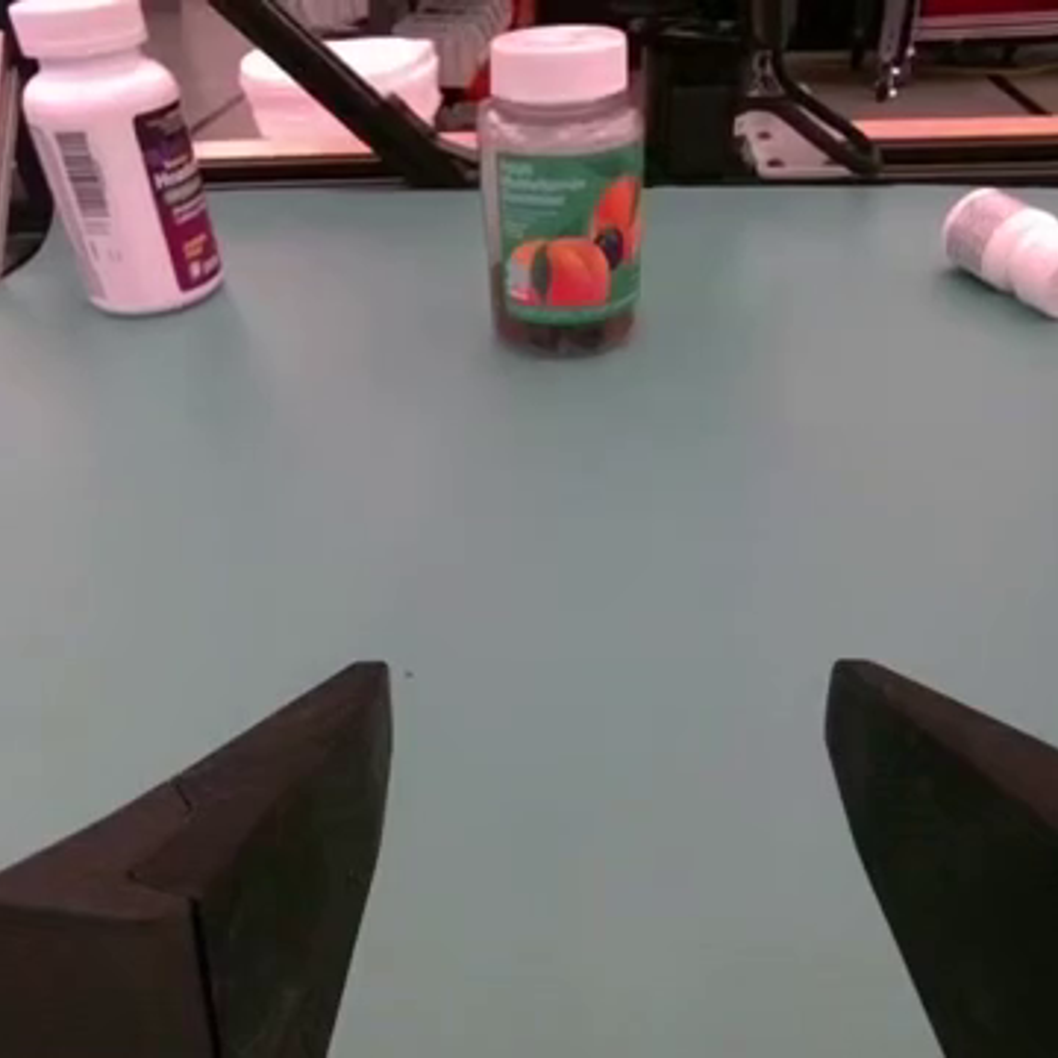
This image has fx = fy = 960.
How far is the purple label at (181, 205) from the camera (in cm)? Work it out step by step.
Real size ≈ 7.4 cm
Edge pixels: (157, 114), (203, 284)
Size in the image = sqrt((203 - 157)^2 + (284 - 114)^2) = 176 px
Depth = focal length * real size / size in the image = 960 * 7.4 / 176 = 40.4 cm
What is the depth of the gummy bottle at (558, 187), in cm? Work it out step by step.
Real size ≈ 5.8 cm
Edge pixels: (483, 192), (642, 183)
Size in the image = sqrt((642 - 483)^2 + (192 - 183)^2) = 159 px
Depth = focal length * real size / size in the image = 960 * 5.8 / 159 = 35.0 cm
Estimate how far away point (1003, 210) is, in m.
0.41
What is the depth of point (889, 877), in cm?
9.2
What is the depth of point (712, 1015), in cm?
17.7
